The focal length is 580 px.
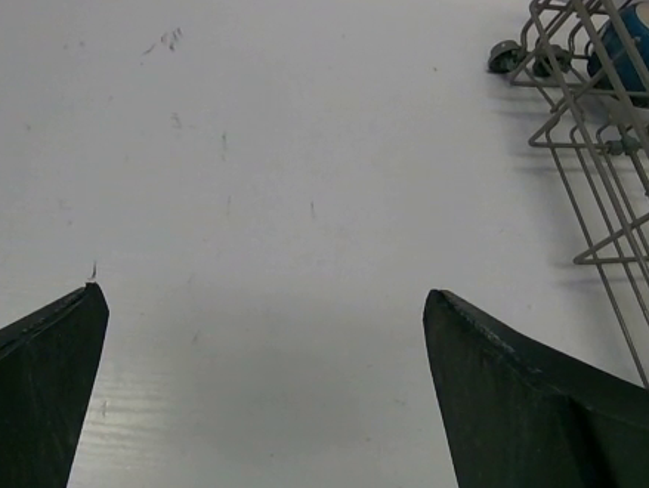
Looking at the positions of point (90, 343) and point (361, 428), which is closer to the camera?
point (90, 343)

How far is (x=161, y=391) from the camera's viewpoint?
13.86 inches

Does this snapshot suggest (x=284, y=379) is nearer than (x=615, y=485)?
No

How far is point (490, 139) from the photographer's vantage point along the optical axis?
1.739 ft

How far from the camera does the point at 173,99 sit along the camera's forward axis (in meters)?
0.44

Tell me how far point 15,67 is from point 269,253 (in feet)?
0.78

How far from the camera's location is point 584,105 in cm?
58.0

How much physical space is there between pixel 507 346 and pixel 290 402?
28.7cm

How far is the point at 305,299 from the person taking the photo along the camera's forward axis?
408mm

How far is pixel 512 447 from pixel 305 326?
0.31 metres

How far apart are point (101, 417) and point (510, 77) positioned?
0.47 meters

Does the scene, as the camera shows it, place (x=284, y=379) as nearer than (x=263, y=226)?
Yes

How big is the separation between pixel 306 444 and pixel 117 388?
122mm

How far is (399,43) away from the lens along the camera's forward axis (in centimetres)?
54.9

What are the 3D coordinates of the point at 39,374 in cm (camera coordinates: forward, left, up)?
(10.7, 5.5, -2.5)

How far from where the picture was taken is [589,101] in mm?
582

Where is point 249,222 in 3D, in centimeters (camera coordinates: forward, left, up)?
(42.0, 5.5, 1.6)

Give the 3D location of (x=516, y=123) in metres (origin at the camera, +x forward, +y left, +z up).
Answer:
(0.550, -0.179, 0.113)

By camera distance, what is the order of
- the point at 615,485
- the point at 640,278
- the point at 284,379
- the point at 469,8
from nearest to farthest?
the point at 615,485, the point at 284,379, the point at 640,278, the point at 469,8

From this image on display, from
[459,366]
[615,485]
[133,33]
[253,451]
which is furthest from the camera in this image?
[133,33]

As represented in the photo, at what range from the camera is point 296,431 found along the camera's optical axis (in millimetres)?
368

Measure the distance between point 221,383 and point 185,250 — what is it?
0.09 m

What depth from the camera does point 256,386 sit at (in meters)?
0.37
